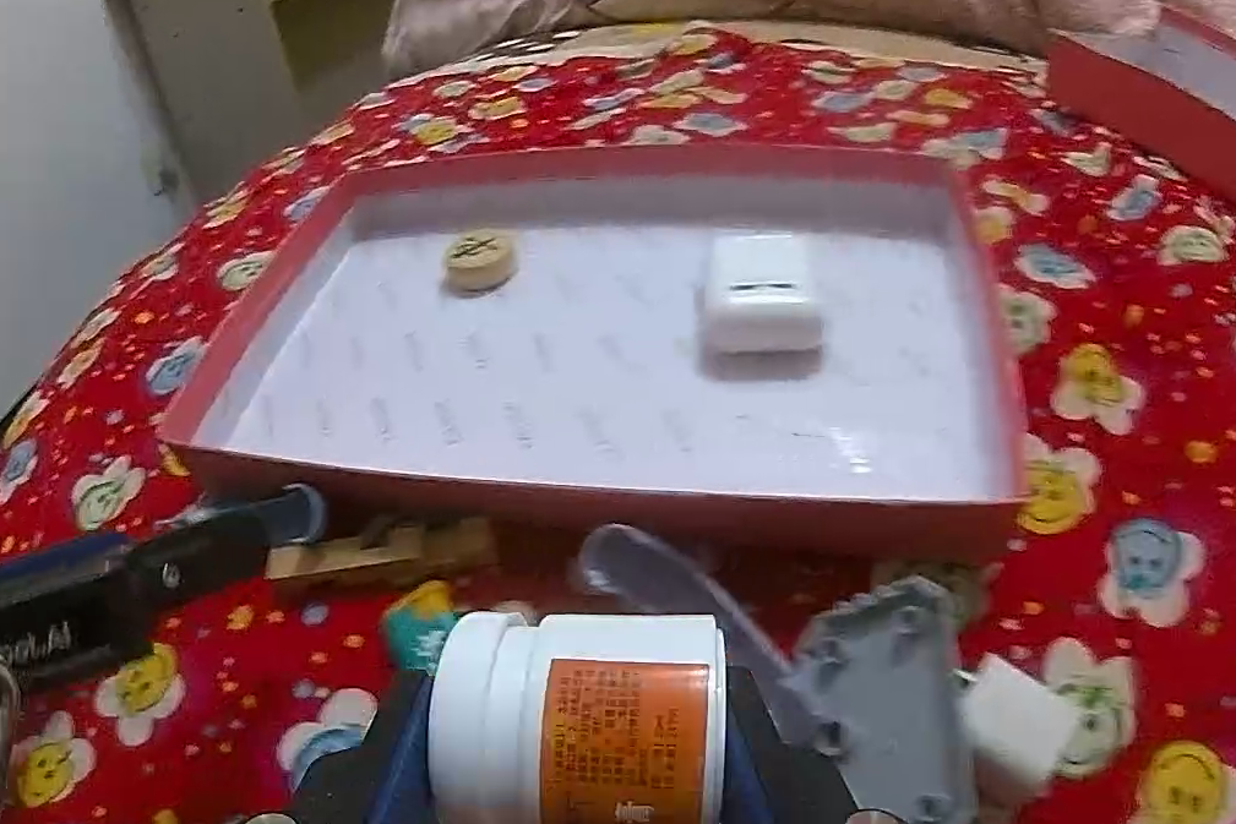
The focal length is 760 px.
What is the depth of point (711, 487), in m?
0.23
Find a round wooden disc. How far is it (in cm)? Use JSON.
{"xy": [482, 257], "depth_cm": 29.7}
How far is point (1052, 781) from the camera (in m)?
0.15
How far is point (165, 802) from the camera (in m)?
0.20
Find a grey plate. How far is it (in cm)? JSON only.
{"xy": [896, 702], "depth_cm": 16.5}
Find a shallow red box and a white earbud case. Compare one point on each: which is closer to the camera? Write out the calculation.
Shallow red box: pixel (577, 494), depth ~ 19.6 cm
White earbud case: pixel (761, 298), depth ~ 23.9 cm
Compare the depths: 19.6 < 23.9
Closer to the camera: shallow red box
